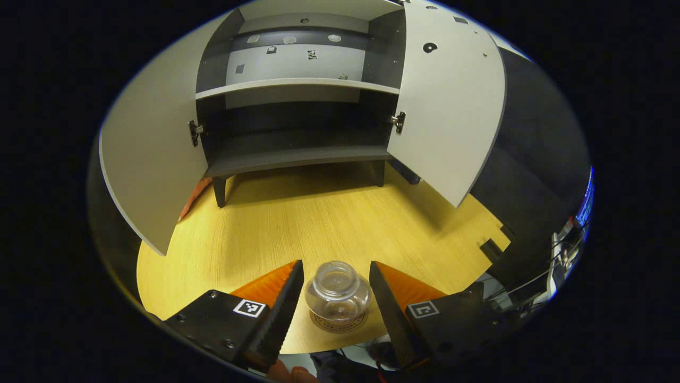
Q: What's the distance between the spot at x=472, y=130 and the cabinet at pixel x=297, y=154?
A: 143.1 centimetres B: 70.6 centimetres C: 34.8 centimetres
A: C
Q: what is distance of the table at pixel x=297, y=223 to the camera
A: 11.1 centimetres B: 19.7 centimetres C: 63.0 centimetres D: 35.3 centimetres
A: D
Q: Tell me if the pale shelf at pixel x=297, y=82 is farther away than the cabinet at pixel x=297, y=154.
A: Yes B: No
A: B
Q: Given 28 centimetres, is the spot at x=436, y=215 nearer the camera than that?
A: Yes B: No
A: B
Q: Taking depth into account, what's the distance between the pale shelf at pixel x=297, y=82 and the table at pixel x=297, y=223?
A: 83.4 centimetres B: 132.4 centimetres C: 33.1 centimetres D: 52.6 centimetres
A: C
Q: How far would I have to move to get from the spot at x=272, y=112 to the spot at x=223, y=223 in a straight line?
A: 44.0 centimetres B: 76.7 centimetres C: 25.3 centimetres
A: A
